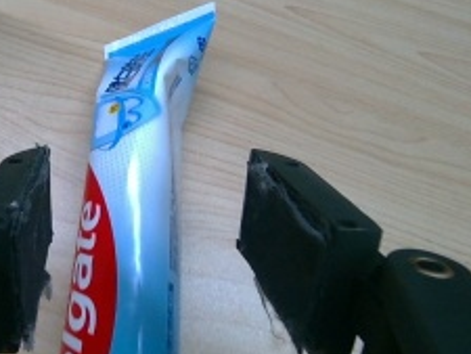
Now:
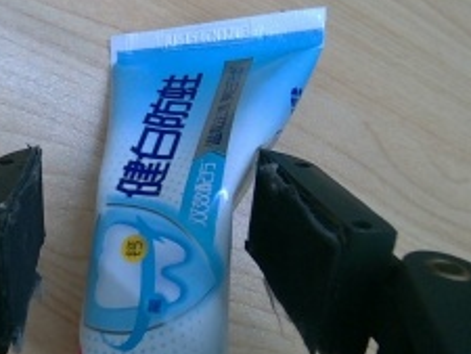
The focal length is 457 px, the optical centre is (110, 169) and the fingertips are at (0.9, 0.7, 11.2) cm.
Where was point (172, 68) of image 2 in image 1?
[137, 51]
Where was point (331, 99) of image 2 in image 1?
[248, 72]
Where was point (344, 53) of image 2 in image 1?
[255, 48]
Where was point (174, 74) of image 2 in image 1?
[138, 53]
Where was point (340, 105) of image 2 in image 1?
[254, 75]
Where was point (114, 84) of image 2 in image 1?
[104, 70]
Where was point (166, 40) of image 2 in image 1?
[134, 39]
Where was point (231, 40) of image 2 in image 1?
[168, 29]
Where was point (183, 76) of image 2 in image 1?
[143, 53]
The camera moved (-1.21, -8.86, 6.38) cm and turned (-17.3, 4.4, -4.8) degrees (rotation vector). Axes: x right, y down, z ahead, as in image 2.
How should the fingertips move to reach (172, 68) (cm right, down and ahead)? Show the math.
In image 1: (137, 51)
Lens distortion: small
Without the rotation = (137, 51) rotated by (17.3, -4.4, 4.8) degrees = (120, -112)
Parallax in y = -112 - 68 = -180 px
Pixels from centre = -112 - 169 = -281 px
Depth = (focal length * move down - pixels from centre * move ahead) / parallax = (457 * (-8.86) - (-281) * 6.38) / (-180) = (-4049.02 - (-1792.78)) / (-180) = -2256.24 / (-180) = 12.5 cm
Right of the camera = (x - centre x) * depth / focal length = (172 - 110) * 12.5 / 457 = 1.7 cm
Down from the camera = (y - centre y) * depth / focal length = (68 - 169) * 12.5 / 457 = -2.8 cm
Offset = (right, down, depth) - fingertips = (1.7, -2.8, 12.5) - (0.9, 0.7, 11.2) = (0.8, -3.5, 1.3) cm
Would closing now pinch that exact spot? no
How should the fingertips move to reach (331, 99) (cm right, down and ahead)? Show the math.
In image 1: (248, 72)
Lens distortion: small
Without the rotation = (248, 72) rotated by (17.3, -4.4, 4.8) degrees = (238, -71)
Parallax in y = -71 - 99 = -170 px
Pixels from centre = -71 - 169 = -240 px
Depth = (focal length * move down - pixels from centre * move ahead) / parallax = (457 * (-8.86) - (-240) * 6.38) / (-170) = (-4049.02 - (-1531.2)) / (-170) = -2517.82 / (-170) = 14.8 cm
Right of the camera = (x - centre x) * depth / focal length = (331 - 110) * 14.8 / 457 = 7.2 cm
Down from the camera = (y - centre y) * depth / focal length = (99 - 169) * 14.8 / 457 = -2.3 cm
Offset = (right, down, depth) - fingertips = (7.2, -2.3, 14.8) - (0.9, 0.7, 11.2) = (6.3, -3.0, 3.6) cm
Would closing now pinch that exact spot? no
